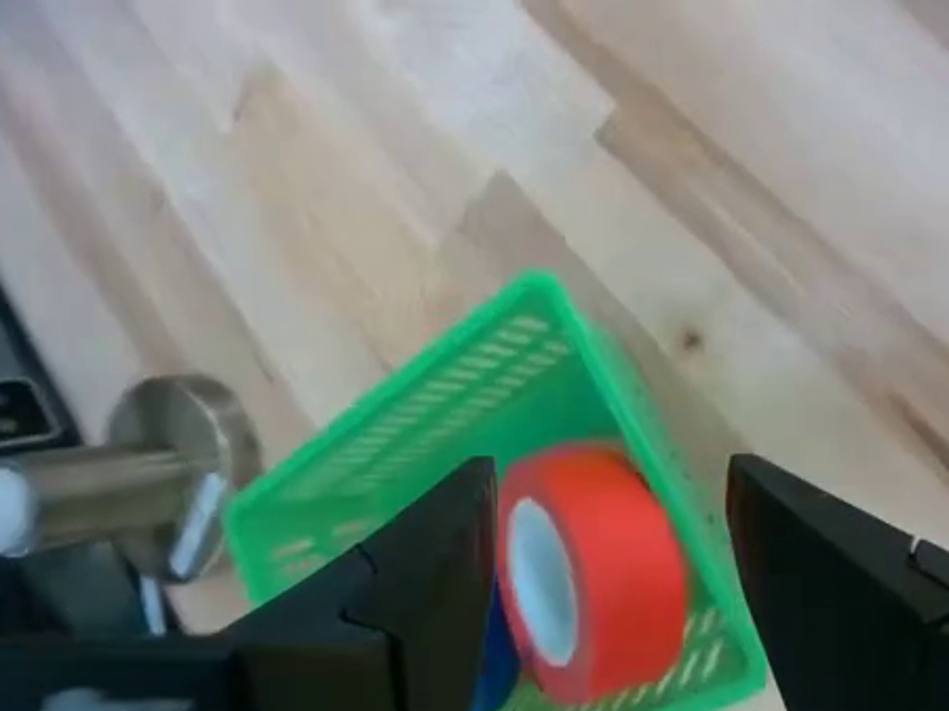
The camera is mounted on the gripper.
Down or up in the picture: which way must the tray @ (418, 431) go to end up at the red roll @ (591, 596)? Down.
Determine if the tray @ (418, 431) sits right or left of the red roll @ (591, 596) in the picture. Left.
